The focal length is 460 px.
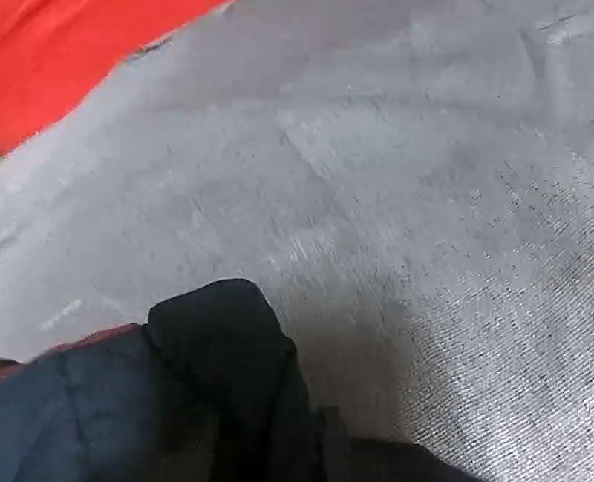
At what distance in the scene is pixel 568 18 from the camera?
0.198 metres

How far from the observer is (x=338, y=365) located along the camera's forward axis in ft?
0.492

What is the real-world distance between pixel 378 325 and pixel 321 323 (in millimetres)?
22

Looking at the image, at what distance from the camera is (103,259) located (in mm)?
259

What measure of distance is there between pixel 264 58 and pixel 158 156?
0.342 feet

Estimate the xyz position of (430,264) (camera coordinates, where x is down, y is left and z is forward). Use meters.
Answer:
(0.007, -0.045, 0.152)

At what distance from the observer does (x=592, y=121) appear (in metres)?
0.156

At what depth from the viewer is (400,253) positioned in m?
0.160

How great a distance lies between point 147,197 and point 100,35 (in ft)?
1.207

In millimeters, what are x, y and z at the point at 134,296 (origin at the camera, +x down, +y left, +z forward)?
(28, 84, 226)

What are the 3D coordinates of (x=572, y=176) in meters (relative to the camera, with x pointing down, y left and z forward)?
(-0.027, -0.101, 0.146)

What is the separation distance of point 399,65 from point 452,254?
0.124 meters

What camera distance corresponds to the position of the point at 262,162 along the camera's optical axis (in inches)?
8.73

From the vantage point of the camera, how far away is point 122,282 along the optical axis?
0.237 meters

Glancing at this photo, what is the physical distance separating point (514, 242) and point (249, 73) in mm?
225

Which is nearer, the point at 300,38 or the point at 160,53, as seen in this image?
the point at 300,38

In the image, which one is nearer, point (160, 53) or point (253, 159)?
point (253, 159)

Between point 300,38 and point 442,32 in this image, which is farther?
point 300,38

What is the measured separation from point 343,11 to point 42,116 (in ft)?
1.372

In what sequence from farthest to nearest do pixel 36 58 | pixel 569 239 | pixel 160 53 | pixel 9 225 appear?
pixel 36 58, pixel 160 53, pixel 9 225, pixel 569 239

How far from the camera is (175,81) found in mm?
368

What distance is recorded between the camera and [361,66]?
0.242 meters

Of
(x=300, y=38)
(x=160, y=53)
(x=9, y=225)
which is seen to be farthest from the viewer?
(x=160, y=53)
